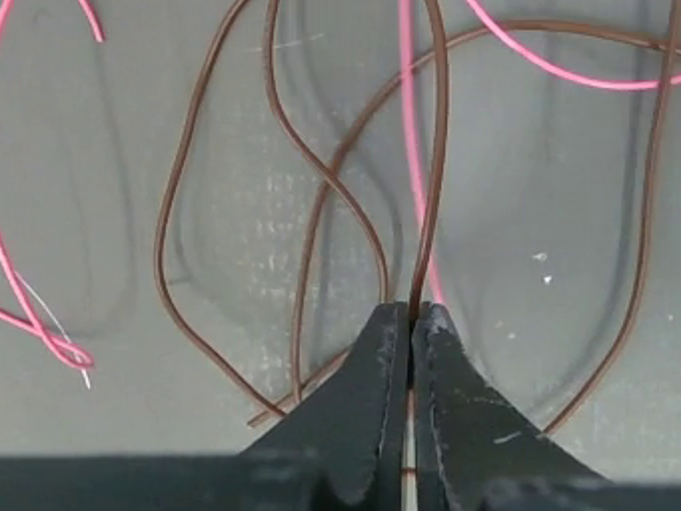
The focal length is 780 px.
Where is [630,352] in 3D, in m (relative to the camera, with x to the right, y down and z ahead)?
(0.061, 0.021, 0.162)

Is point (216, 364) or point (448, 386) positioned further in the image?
point (216, 364)

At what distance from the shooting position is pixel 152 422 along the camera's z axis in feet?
0.66

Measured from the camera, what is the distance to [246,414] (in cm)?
19.1

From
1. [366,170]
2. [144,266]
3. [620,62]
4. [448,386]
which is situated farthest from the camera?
[144,266]

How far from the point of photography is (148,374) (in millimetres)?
195

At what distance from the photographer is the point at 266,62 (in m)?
0.16

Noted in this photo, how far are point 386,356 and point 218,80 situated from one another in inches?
3.19

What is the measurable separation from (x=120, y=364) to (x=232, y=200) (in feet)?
0.17

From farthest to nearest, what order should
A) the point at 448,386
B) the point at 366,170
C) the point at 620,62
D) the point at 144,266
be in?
the point at 144,266, the point at 366,170, the point at 620,62, the point at 448,386

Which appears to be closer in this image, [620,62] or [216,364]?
[620,62]

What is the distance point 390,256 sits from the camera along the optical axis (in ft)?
0.55

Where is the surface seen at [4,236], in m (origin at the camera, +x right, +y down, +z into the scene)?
(-0.080, -0.005, 0.194)

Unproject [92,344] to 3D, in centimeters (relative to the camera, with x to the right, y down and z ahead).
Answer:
(-6.0, 2.2, 19.7)

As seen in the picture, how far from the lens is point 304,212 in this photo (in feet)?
0.56

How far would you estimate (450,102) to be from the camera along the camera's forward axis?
0.508 feet

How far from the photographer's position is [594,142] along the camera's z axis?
150mm

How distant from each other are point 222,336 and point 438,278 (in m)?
0.05

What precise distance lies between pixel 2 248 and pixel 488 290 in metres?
0.12

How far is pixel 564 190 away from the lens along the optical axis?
0.15 m

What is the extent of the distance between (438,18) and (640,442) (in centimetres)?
10.0

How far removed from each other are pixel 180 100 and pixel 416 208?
56 mm
